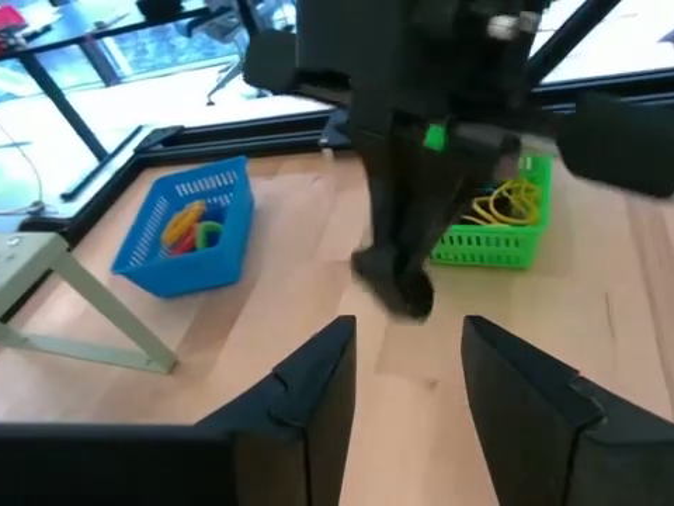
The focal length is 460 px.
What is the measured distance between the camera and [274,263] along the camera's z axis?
0.457 m

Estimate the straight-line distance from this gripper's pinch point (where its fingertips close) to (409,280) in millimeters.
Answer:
108

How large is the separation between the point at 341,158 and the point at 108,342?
322 mm

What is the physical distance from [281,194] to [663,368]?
40.8cm

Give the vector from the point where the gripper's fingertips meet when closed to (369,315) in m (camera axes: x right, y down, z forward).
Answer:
(0.010, 0.031, 0.266)

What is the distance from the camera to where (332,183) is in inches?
20.81

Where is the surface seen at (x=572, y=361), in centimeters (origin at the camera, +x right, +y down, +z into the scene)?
(15.8, 7.3, 29.4)

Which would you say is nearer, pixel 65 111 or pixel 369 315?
pixel 369 315

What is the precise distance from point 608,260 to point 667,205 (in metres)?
0.081

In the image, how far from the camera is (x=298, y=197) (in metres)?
0.527

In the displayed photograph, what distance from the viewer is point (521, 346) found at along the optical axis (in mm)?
85

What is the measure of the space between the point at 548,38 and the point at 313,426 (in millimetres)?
472

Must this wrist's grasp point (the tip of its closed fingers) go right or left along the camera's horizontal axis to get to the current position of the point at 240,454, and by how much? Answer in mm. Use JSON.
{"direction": "left", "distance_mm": 25}

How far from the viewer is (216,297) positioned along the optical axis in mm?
446

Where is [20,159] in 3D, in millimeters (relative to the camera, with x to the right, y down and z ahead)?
(-2137, -631, 3199)

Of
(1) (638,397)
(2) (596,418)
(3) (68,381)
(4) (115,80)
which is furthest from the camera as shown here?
(4) (115,80)

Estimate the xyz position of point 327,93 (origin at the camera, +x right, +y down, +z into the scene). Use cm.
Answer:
(-0.4, -7.9, 22.6)

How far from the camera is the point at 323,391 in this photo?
0.067m

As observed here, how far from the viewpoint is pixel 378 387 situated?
1.067 ft

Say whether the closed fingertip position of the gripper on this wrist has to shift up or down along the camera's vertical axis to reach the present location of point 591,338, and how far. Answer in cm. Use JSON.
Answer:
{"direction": "down", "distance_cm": 3.9}

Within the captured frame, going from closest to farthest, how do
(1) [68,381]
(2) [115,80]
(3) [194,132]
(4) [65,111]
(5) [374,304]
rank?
(5) [374,304], (1) [68,381], (3) [194,132], (4) [65,111], (2) [115,80]

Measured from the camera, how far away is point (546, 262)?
0.359m

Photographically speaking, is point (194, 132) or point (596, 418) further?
point (194, 132)

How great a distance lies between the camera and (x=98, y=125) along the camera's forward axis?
3.113m

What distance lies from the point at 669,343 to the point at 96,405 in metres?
0.441

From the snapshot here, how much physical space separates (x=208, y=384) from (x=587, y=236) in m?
0.334

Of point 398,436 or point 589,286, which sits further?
point 589,286
